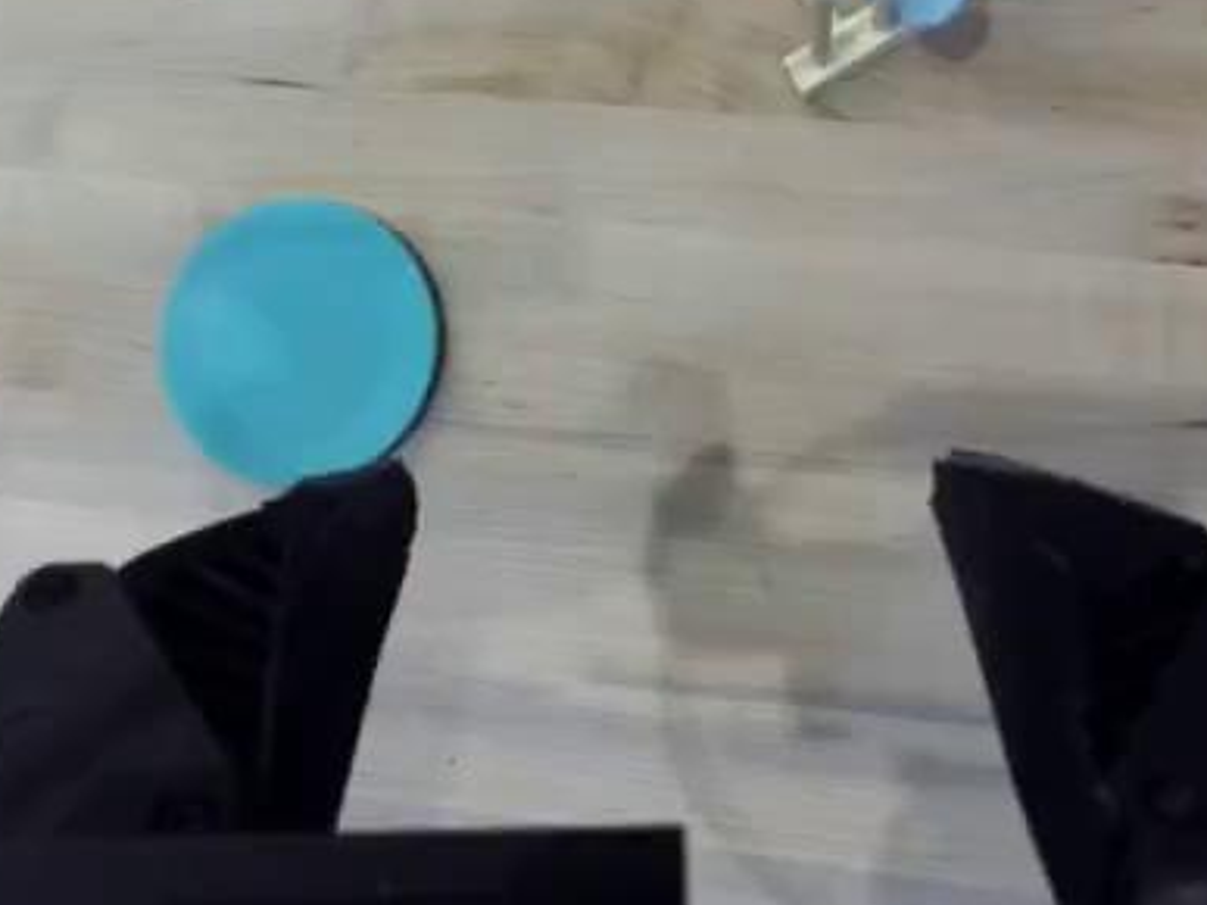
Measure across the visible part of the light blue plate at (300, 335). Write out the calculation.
Physical size ~ 11.7 cm
Edges: (162, 374), (437, 305)
Size in the image = sqrt((437 - 162)**2 + (374 - 305)**2) = 284 px
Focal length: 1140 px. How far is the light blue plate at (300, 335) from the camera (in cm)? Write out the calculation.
Distance = focal length * physical size / size in the image = 1140 * 11.7 / 284 = 47.0 cm
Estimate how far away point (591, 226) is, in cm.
45.1
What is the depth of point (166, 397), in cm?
46.6
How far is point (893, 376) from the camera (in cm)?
43.5
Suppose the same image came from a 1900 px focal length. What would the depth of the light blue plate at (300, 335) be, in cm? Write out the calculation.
Distance = focal length * physical size / size in the image = 1900 * 11.7 / 284 = 78.3 cm
